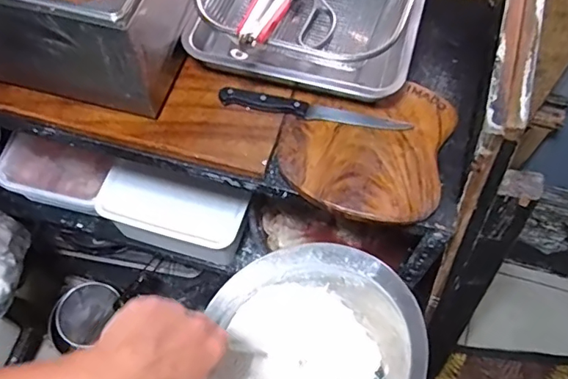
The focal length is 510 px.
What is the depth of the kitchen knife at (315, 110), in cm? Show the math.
Edges: (218, 93), (411, 129)
True size parallel to the image plane ≈ 25.3 cm
Size in pixels = sqrt((411 - 218)^2 + (129 - 93)^2) = 196 px
Depth = focal length * true size / size in pixels = 510 * 25.3 / 196 = 65.8 cm
